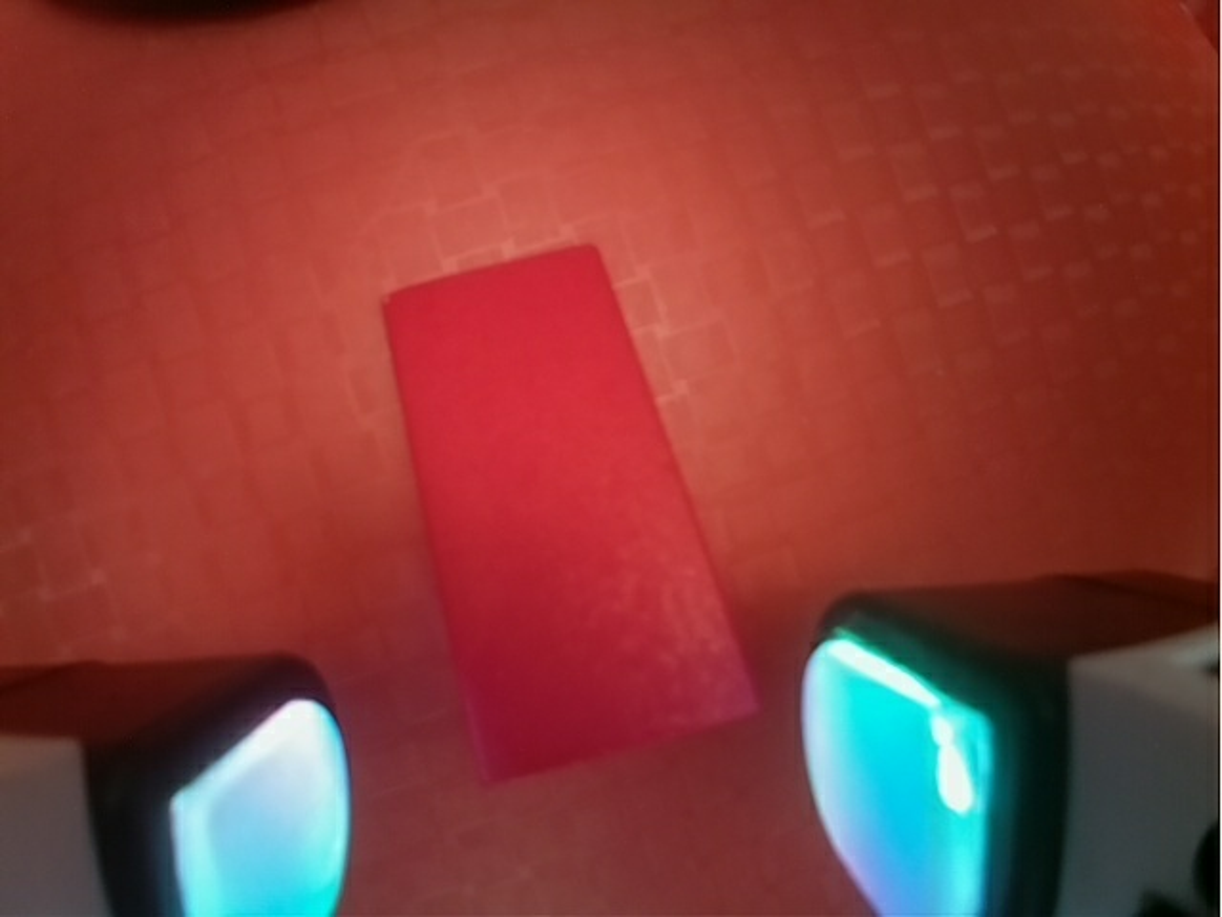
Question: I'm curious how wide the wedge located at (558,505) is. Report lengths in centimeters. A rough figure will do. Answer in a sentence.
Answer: From the image, the width of the wedge located at (558,505) is estimated at 3 cm.

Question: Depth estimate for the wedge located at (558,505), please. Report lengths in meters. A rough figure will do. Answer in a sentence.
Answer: From the viewpoint of this photo, the wedge located at (558,505) is 0.07 m away.

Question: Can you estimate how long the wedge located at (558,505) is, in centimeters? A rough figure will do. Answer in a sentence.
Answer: A ruler laid along the wedge located at (558,505) would read about 6 cm.

